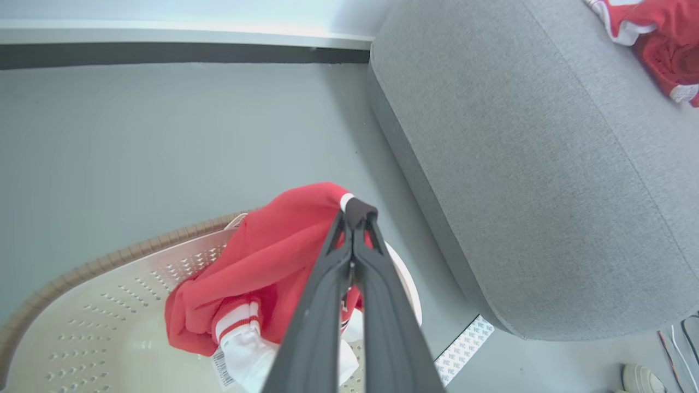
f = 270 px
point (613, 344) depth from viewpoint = 64.8 cm.
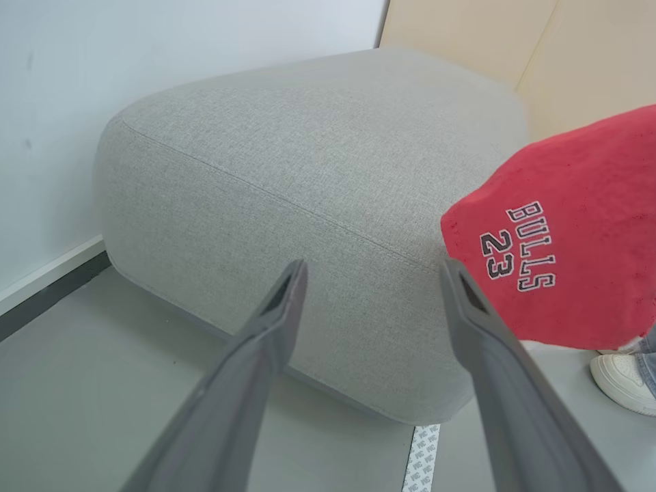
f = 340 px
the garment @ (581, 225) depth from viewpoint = 19.4 cm.
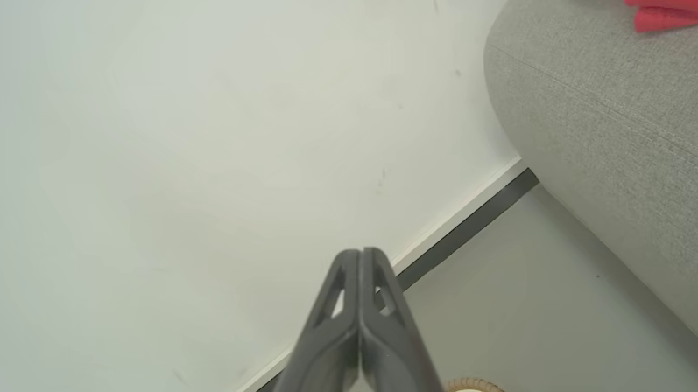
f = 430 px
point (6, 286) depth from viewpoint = 72.1 cm.
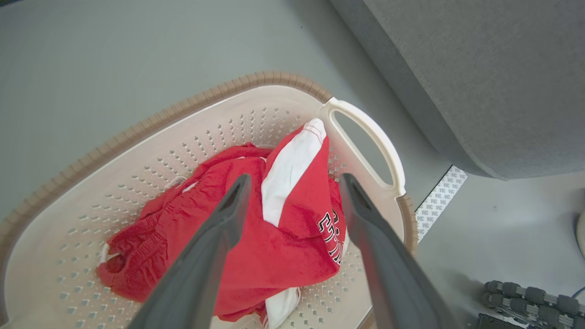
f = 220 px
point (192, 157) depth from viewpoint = 22.7 cm.
